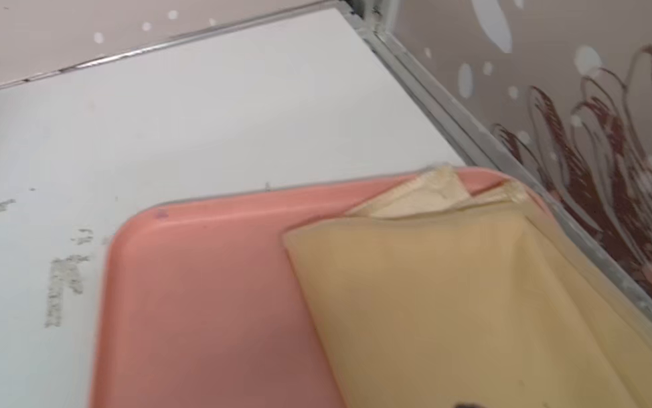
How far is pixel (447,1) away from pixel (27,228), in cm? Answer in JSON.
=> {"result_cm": 39.1}
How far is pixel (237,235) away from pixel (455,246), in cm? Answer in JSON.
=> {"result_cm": 12.7}
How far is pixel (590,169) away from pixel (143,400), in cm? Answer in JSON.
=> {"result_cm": 32.1}
